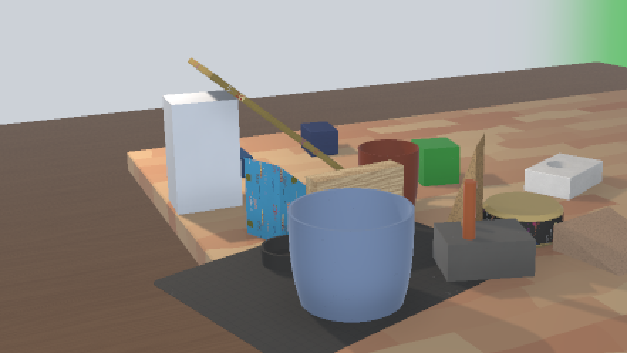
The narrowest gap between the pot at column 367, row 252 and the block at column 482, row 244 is 0.04 m.
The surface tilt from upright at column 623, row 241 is 71 deg.
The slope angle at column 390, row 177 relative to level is 89 deg.
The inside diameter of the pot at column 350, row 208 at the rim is 0.11 m.
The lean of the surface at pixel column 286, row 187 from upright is 0 deg.
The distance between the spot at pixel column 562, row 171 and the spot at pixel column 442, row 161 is 0.15 m.
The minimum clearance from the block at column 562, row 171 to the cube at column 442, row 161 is 0.08 m.
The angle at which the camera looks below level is 17 deg.
